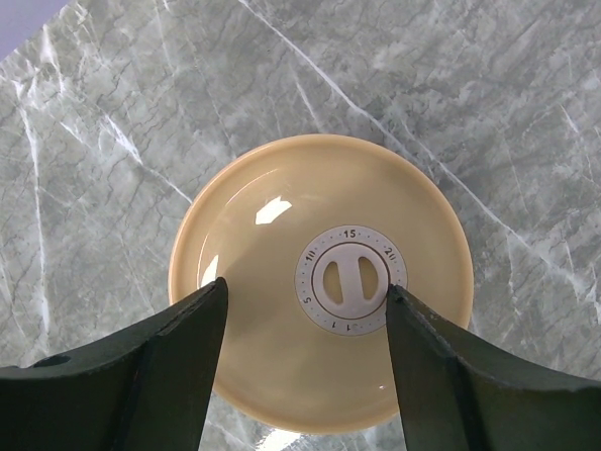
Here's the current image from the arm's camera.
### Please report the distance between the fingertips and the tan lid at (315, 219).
approx. 0.027 metres

